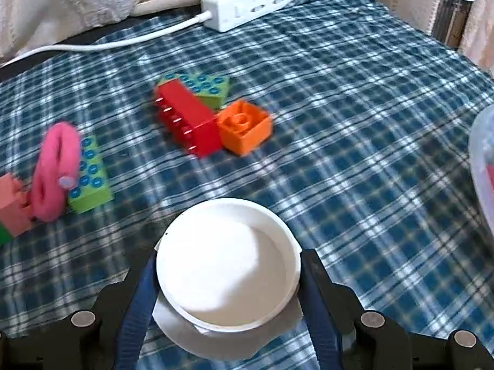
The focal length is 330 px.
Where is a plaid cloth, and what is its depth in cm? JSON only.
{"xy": [363, 167], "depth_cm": 22.5}
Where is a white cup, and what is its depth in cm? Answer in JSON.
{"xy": [226, 256], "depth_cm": 11.5}
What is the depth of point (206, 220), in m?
0.121
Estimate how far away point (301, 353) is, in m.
0.148
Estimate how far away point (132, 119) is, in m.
0.278
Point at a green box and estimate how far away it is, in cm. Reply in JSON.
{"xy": [92, 191], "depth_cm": 21.0}
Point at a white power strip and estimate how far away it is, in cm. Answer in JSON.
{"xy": [232, 7], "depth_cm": 36.0}
